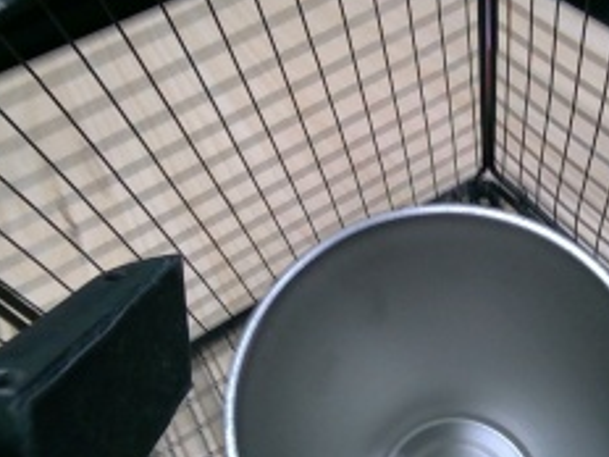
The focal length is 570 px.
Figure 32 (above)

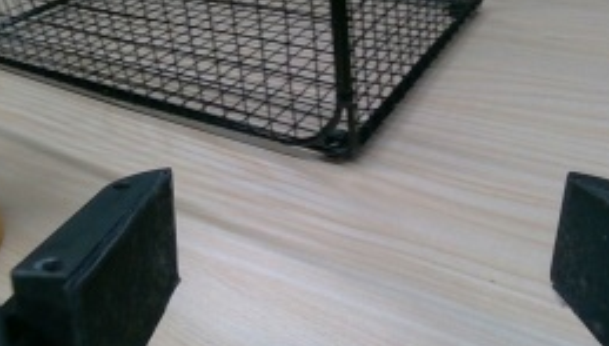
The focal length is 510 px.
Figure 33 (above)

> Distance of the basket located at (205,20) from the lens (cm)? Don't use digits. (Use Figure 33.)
thirty-eight centimetres
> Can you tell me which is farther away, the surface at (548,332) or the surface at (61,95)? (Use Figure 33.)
the surface at (61,95)
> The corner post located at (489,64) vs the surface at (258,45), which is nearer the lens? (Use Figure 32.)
the corner post located at (489,64)
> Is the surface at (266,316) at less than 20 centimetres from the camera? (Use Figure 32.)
yep
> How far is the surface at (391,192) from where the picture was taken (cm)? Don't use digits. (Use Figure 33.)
twenty-two centimetres
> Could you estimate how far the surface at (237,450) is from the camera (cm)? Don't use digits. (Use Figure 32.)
eleven centimetres
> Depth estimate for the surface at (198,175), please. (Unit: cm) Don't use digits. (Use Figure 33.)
twenty-four centimetres
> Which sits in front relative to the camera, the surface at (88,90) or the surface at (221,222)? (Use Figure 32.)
the surface at (221,222)
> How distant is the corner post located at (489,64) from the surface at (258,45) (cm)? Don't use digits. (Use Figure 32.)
twenty-two centimetres
